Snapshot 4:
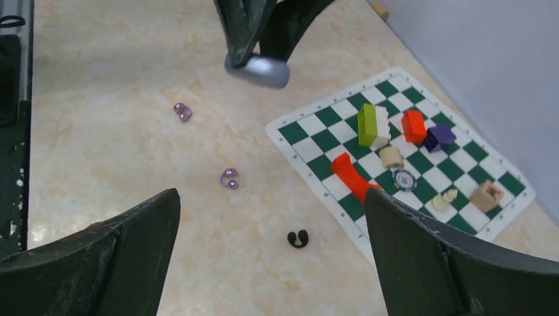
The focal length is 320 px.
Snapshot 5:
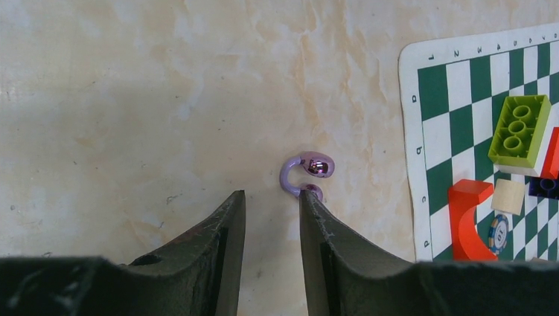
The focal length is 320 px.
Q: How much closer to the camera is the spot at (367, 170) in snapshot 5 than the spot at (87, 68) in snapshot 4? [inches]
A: 13.0 in
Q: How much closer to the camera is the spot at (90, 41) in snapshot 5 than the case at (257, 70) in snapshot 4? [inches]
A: 6.7 in
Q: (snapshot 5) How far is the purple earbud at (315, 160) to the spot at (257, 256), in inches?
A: Approximately 2.2 in
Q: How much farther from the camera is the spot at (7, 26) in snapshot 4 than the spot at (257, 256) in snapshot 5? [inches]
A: 15.0 in
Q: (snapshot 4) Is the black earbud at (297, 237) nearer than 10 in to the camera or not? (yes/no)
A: No
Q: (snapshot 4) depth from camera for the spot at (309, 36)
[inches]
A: Approximately 26.2 in
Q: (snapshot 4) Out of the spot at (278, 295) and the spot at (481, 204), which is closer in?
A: The spot at (278, 295)
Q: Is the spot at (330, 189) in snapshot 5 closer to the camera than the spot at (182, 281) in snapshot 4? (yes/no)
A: Yes
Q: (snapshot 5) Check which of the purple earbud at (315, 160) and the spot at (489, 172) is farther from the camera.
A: The spot at (489, 172)
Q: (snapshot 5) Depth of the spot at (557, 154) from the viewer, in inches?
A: Approximately 13.0 in
